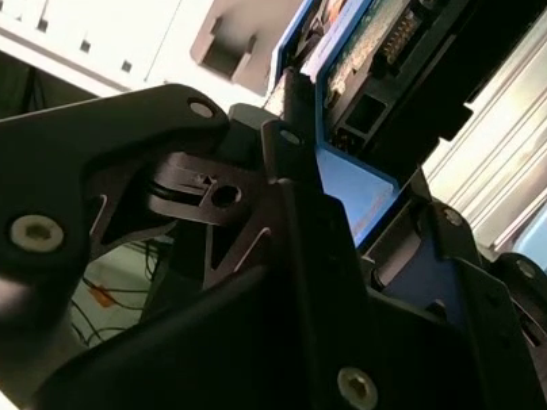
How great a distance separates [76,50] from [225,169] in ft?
1.45

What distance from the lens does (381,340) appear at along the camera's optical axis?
0.259 ft

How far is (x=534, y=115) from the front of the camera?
1.641 feet

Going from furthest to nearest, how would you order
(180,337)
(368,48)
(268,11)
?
(268,11)
(368,48)
(180,337)

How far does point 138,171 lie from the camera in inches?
4.17

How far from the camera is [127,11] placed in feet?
1.54

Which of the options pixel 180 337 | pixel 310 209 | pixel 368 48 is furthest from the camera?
pixel 368 48

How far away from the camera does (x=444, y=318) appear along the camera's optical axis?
0.10m

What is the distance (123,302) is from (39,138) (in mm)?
1625

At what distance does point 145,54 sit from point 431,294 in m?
0.44

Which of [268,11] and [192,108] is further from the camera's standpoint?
[268,11]

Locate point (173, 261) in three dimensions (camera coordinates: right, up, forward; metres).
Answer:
(-0.237, -0.135, 1.316)

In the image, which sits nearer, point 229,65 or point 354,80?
point 354,80

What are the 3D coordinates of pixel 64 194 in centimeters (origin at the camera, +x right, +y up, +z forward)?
(-3.0, 0.2, 7.9)

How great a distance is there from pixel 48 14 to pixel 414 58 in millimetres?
442

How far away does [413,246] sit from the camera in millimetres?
127

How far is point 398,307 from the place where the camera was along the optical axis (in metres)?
0.09

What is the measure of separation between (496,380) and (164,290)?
131.2cm

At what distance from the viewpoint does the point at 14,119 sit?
3.46 inches

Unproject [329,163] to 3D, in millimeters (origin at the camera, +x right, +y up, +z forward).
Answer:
(14, 11, 135)

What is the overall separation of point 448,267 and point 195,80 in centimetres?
42.9

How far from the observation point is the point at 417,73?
0.417 ft

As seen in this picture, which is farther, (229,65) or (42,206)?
(229,65)
